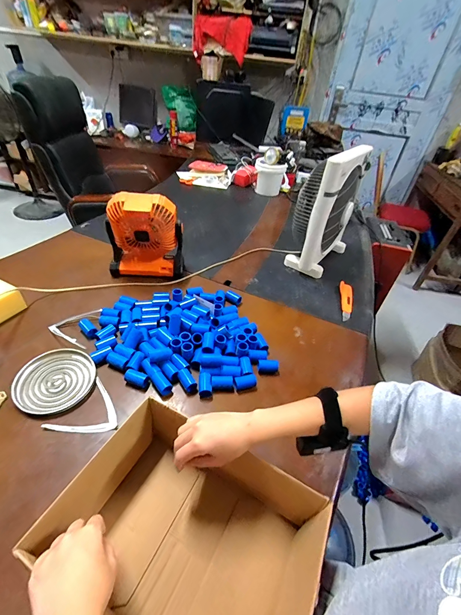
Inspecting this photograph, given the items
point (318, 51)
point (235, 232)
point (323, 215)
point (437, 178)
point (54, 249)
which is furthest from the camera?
point (437, 178)

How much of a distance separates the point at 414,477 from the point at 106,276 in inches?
33.57

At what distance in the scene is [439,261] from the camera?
6.834 feet

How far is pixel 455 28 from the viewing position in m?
1.173

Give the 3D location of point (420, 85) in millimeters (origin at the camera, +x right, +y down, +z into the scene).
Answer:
(1070, -1251, 1629)

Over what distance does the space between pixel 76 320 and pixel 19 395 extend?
220 millimetres

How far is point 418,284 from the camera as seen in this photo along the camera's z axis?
7.665ft

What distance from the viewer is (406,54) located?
1510mm

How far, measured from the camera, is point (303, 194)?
897mm

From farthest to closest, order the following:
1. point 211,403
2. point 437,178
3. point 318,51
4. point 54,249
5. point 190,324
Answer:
point 437,178
point 318,51
point 54,249
point 190,324
point 211,403

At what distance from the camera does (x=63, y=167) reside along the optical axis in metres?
1.513

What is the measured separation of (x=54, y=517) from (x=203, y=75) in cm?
241.8

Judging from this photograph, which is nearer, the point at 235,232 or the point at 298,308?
the point at 298,308

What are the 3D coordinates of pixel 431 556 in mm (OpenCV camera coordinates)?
(152, 188, 218)

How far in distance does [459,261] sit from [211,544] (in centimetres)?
243.4

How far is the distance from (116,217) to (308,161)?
4.723 ft

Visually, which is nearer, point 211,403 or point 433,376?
point 211,403

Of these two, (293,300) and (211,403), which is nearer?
(211,403)

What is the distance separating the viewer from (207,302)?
2.480 feet

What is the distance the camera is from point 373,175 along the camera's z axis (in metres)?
2.321

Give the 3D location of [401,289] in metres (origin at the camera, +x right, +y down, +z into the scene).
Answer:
(1.319, -0.140, 2.229)

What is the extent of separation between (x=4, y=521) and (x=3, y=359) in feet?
1.072

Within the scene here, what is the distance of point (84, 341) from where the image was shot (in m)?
0.681
